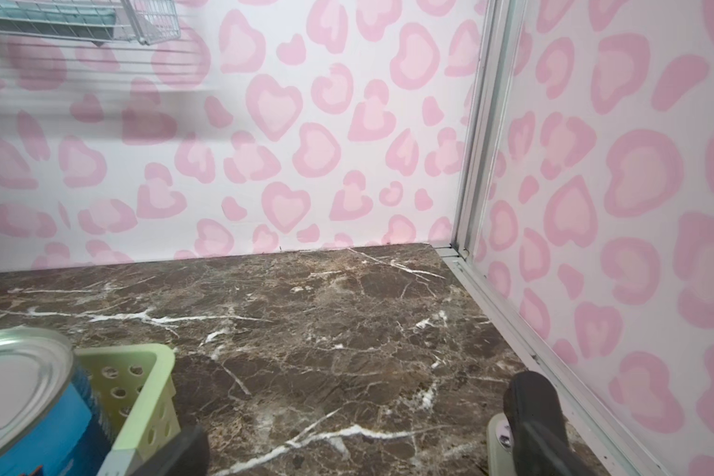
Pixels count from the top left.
Please say if the pale green basket near [129, 372] is on the left or right of the tool. -> left
Measured only along the gripper's pointing direction, how far away from the fingertips is the pale green basket near [129, 372]? In centimeters, please. Roughly is fine. -> 8
What's the remaining forward stroke to the blue soup can near [10, 438]? In centimeters, please. Roughly is fine. -> 1
distance left right from fingers to the blue soup can near [10, 438]? In centimeters, please. Roughly is fine. Use signs: + is left. -> +12
